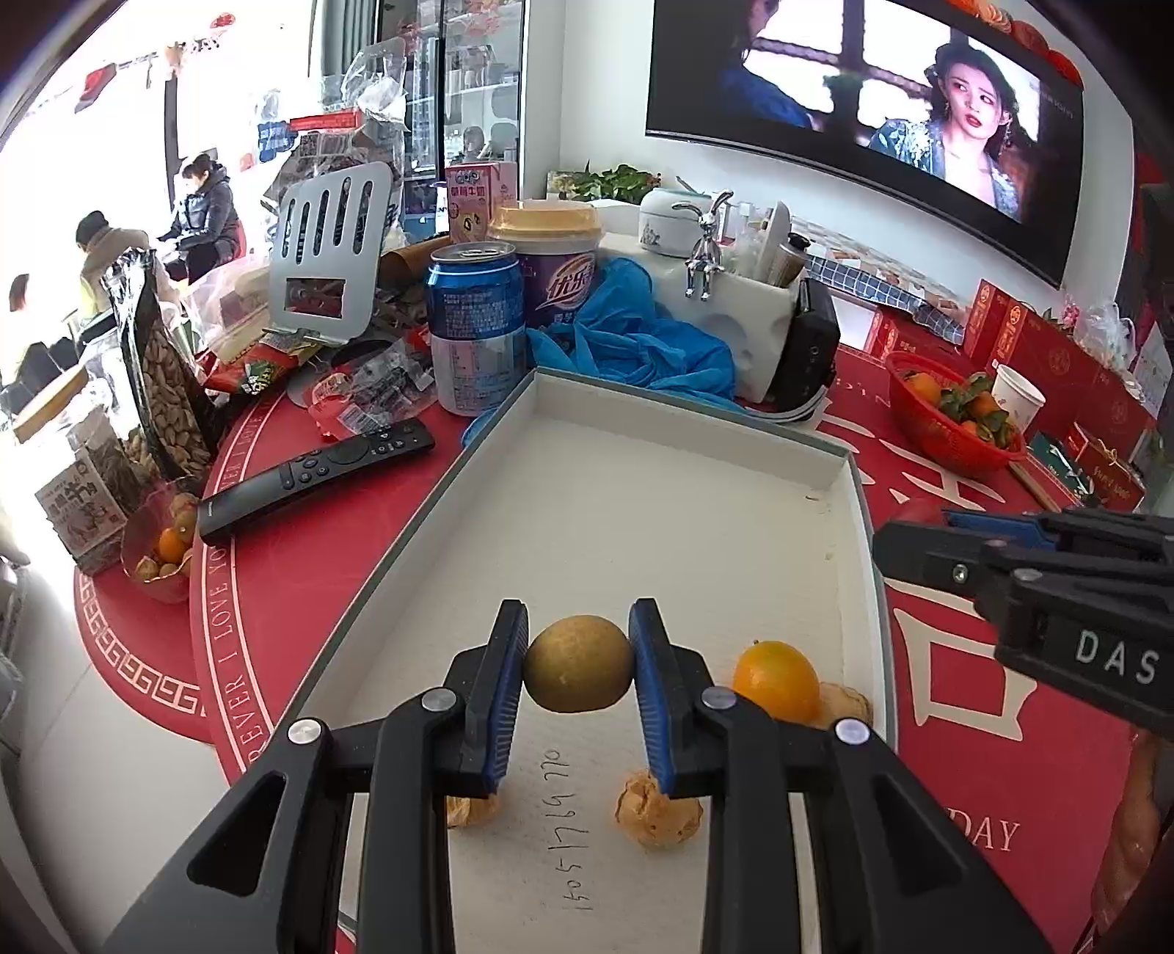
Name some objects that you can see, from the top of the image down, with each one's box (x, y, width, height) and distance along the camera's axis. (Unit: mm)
1. grey slotted spatula: [269, 163, 123, 182]; 249 mm
2. blue silver can: [427, 241, 100, 176]; 233 mm
3. blue cloth: [528, 258, 215, 154]; 312 mm
4. red fruit basket: [886, 352, 141, 126]; 277 mm
5. white shallow tray: [278, 372, 617, 582]; 243 mm
6. black remote control: [197, 419, 237, 126]; 199 mm
7. orange tangerine: [731, 641, 89, 82]; 140 mm
8. walnut: [809, 682, 64, 47]; 138 mm
9. walnut: [615, 770, 89, 78]; 111 mm
10. walnut: [445, 794, 55, 35]; 108 mm

